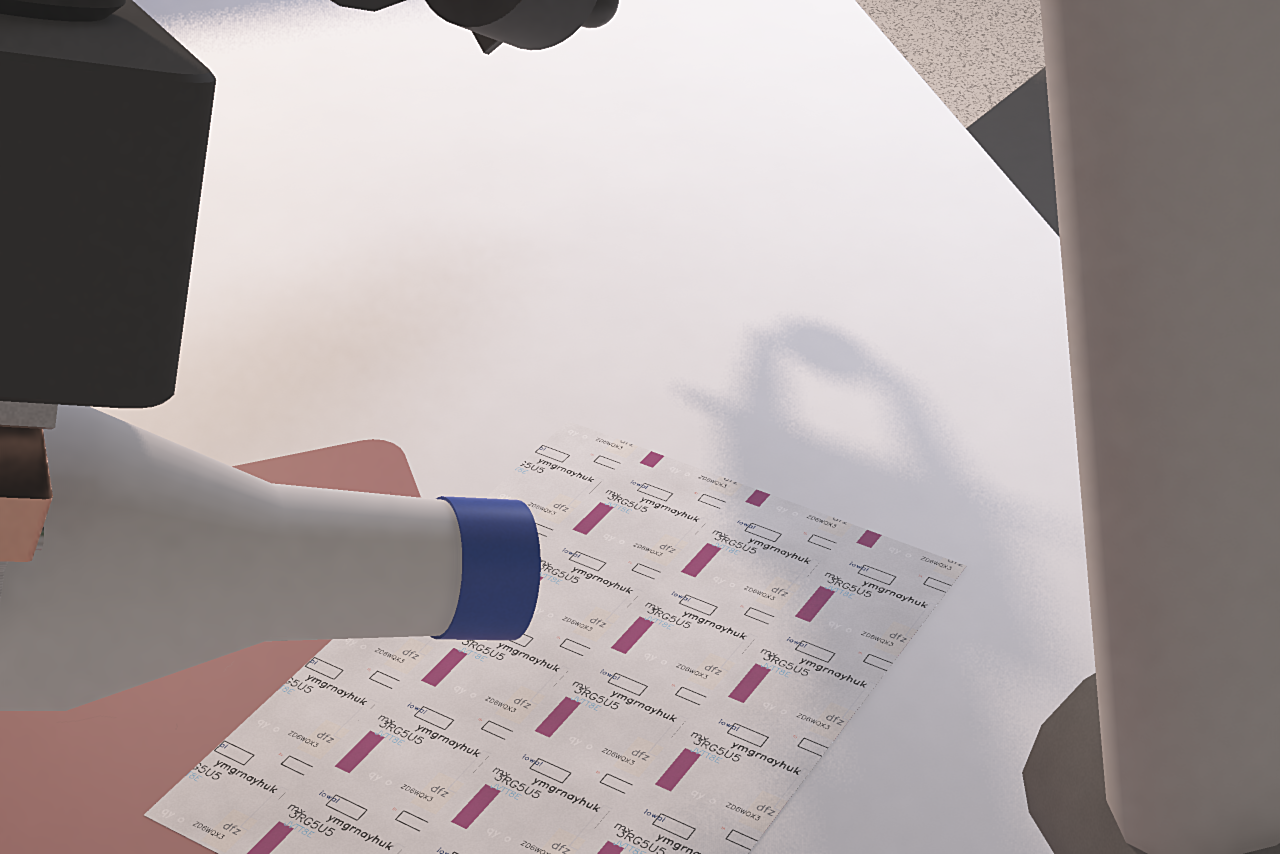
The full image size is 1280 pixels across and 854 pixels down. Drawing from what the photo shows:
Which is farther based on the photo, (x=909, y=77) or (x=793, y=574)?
(x=909, y=77)

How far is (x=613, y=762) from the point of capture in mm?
833

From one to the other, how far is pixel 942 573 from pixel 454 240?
367mm

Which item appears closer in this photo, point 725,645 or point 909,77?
point 725,645

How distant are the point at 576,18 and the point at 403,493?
0.257m

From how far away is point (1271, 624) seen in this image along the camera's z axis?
0.480 metres

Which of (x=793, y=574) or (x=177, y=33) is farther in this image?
(x=177, y=33)

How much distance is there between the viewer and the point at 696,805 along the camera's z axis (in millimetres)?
814

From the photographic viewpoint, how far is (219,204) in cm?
118.6

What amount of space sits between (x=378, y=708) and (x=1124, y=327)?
49.0 cm

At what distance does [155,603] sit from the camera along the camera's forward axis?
0.392 meters

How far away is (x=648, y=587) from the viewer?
36.08 inches

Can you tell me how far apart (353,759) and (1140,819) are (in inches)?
15.02

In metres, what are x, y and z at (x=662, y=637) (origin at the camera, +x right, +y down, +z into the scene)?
(0.010, 0.089, 0.891)

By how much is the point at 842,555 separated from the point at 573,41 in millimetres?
525

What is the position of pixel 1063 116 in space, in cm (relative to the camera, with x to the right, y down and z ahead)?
(8.5, -6.2, 42.0)

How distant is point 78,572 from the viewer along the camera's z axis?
1.251ft

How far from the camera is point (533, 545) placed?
0.436 meters

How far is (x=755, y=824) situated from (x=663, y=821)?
3.5 centimetres

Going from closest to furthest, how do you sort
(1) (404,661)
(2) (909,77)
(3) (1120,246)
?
(3) (1120,246) → (1) (404,661) → (2) (909,77)

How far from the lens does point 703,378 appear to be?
104.2cm

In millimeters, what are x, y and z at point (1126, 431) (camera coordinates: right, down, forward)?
(106, 1, 457)

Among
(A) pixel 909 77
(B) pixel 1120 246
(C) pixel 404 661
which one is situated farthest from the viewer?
(A) pixel 909 77
